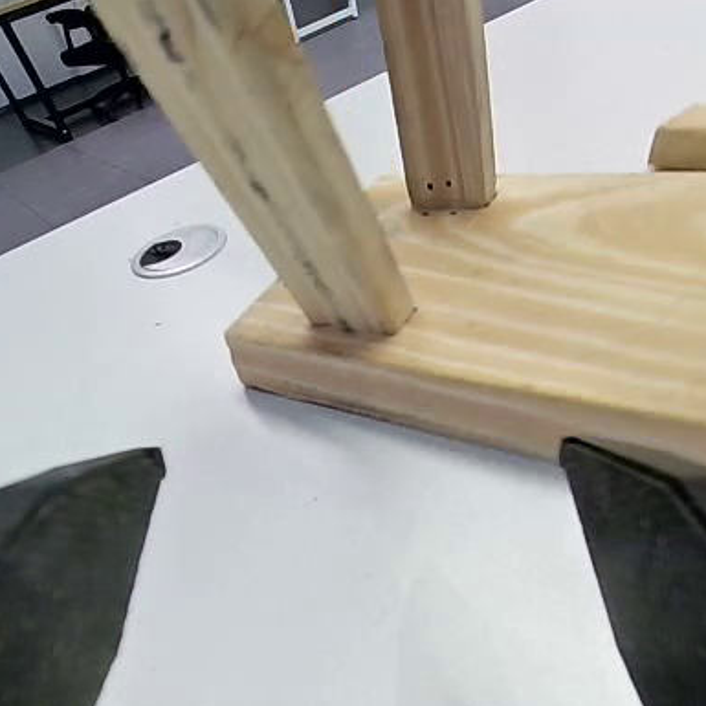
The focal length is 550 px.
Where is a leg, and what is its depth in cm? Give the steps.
Position in the image: (431, 4)
Endpoints: (394, 91), (489, 82)
Size in pixels = √((489 - 394)² + (91 - 82)²) = 95 px
Real size ≈ 3.6 cm
Distance = focal length × real size / size in pixels = 550 × 3.6 / 95 = 20.8 cm
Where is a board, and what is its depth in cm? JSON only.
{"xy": [622, 307], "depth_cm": 17.7}
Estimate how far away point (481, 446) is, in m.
0.19
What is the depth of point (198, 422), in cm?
22.9
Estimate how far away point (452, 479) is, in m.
0.18
